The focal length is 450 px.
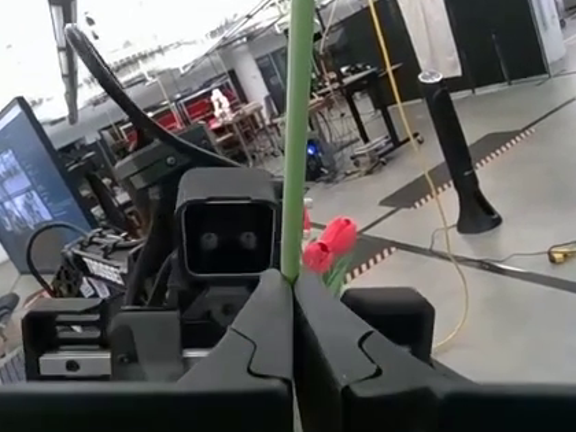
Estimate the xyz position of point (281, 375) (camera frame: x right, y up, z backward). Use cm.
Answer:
(-0.1, -2.2, -6.2)

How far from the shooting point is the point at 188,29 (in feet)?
17.695

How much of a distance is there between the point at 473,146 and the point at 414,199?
1130 millimetres

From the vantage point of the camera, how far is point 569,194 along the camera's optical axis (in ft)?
9.779

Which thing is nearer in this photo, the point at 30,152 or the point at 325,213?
the point at 30,152

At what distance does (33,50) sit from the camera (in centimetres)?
436.8

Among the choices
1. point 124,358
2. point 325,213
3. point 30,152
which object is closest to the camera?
point 124,358

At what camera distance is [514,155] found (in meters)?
3.916

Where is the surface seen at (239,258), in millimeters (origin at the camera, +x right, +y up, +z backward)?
(-24, -21, -218)

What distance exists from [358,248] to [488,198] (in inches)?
39.64

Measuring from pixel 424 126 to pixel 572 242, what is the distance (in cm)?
319.2

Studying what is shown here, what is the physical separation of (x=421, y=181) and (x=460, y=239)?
4.320ft

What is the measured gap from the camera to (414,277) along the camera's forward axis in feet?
9.186

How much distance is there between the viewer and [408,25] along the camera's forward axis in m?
5.790

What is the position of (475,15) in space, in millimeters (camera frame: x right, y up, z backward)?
(2276, 2454, -5626)

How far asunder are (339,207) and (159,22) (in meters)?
3.152

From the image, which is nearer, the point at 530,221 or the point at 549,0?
the point at 530,221

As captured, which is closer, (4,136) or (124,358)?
(124,358)

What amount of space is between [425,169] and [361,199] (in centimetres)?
66.7

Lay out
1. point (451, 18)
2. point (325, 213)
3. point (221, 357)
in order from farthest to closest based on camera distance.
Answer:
point (451, 18) → point (325, 213) → point (221, 357)

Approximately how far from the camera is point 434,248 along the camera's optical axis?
9.910ft

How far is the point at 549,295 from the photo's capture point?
218.8 cm

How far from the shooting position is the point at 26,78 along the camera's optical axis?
14.580 feet
